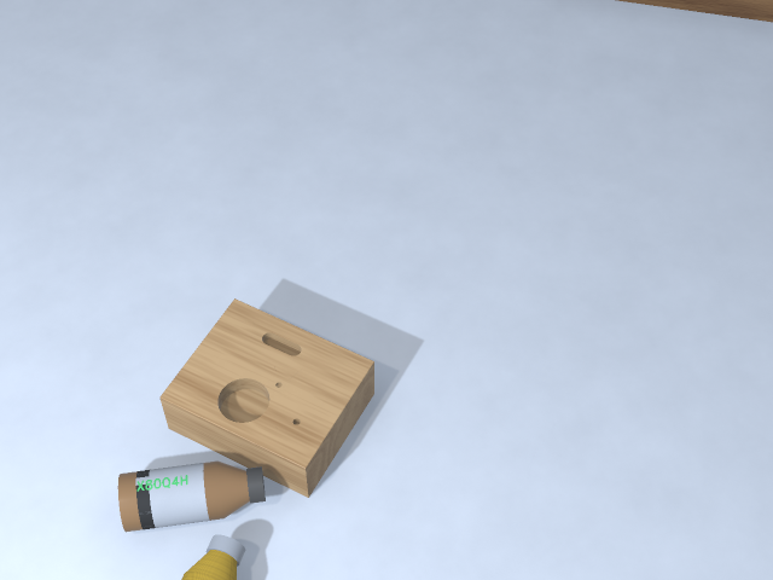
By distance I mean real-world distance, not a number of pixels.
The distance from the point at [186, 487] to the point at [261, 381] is 11.6 centimetres.
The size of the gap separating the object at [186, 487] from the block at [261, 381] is 0.5 centimetres.
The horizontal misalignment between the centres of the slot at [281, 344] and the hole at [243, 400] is 6.6 centimetres.
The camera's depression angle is 53 deg.
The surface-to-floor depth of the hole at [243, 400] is 1.8 centimetres.
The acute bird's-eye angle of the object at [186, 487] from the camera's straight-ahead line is 81 deg.
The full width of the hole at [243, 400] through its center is 4.5 centimetres.
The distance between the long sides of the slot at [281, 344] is 1.3 centimetres.
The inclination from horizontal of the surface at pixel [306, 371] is 0 deg.
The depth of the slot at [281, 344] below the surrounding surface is 1.0 centimetres.
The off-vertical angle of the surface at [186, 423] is 0 deg.
